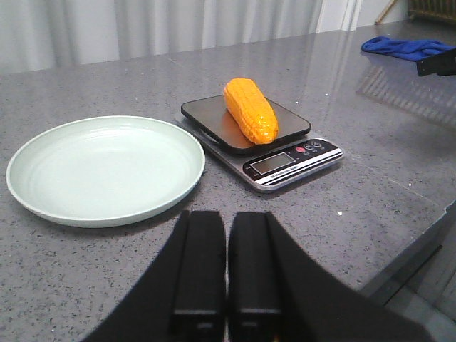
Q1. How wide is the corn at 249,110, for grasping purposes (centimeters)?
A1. Roughly 4.7 cm.

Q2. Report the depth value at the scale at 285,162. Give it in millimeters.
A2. I'd say 411 mm.

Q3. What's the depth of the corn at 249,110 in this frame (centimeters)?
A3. About 41.6 cm from the camera.

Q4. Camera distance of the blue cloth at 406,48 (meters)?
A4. 0.948 m or so.

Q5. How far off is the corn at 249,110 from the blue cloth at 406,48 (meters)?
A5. roughly 0.736 m

